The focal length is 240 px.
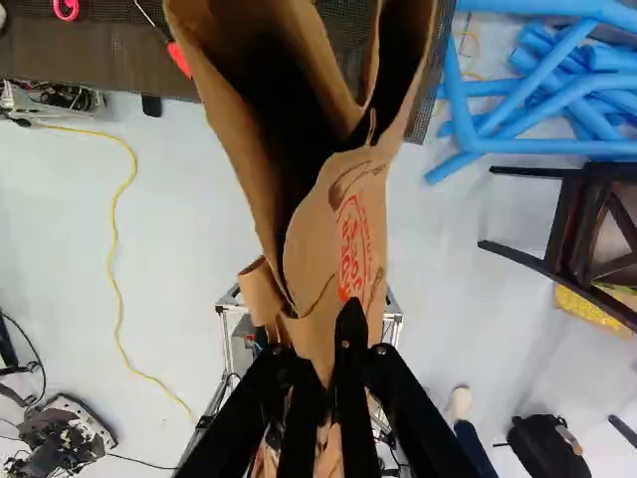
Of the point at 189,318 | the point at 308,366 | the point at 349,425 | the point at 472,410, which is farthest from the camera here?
the point at 472,410

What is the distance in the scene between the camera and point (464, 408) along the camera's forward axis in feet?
4.768

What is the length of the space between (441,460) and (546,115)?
125.8 centimetres

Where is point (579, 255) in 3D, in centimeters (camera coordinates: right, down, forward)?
(79.1, 1.8, 72.3)

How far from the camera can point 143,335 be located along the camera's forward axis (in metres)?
1.411

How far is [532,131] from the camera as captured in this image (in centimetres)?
103.2

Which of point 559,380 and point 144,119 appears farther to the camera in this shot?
point 559,380

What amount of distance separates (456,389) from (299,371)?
69.87 inches

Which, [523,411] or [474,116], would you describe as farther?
[523,411]

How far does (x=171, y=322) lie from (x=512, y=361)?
81.33 inches

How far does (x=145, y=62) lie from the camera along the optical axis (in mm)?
435

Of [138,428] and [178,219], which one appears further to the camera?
[138,428]

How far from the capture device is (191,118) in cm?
104.5

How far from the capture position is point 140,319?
1.376m

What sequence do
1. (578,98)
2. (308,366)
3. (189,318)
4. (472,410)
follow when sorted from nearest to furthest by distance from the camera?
1. (308,366)
2. (578,98)
3. (189,318)
4. (472,410)

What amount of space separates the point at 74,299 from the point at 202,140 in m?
1.225

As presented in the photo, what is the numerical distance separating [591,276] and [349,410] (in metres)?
0.969

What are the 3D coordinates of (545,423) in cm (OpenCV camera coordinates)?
(141.5, 112.9, 147.5)

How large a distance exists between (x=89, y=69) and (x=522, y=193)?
1.570 meters

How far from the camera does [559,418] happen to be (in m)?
1.529

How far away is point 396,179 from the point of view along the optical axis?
1.122m

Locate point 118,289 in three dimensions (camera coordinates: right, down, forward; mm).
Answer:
(-1175, 222, 1314)

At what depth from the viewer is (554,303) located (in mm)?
1316
